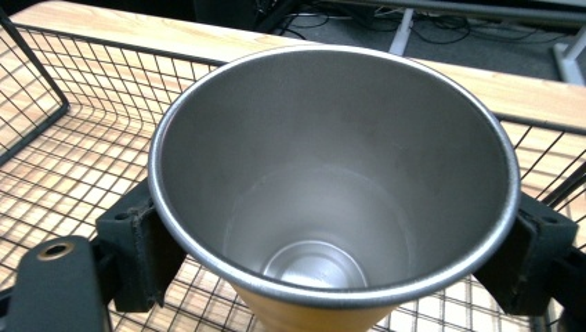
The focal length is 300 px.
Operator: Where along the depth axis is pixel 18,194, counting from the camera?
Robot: ~20.7 centimeters
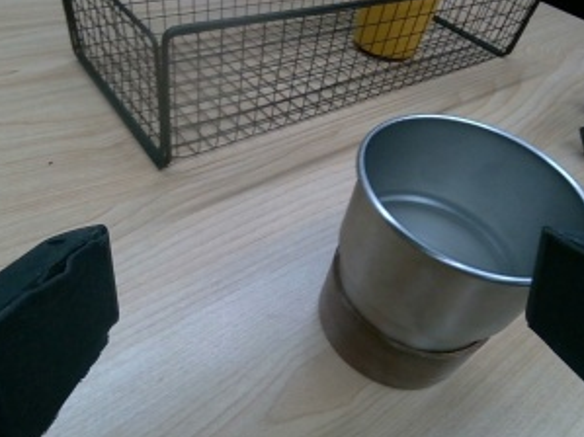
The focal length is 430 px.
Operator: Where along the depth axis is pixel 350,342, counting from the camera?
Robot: ~17.1 centimeters
